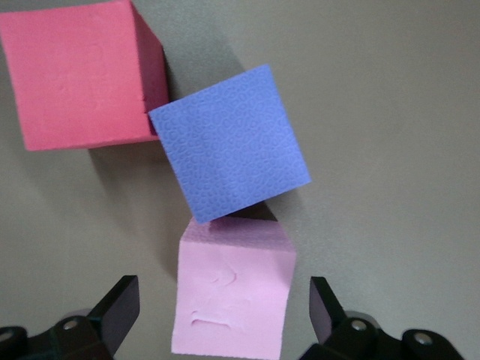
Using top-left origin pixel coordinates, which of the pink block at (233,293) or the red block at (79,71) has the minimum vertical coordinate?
The red block.
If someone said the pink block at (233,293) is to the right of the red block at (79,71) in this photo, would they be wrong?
No.
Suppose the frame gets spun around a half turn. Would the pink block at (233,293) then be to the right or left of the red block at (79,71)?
Left.
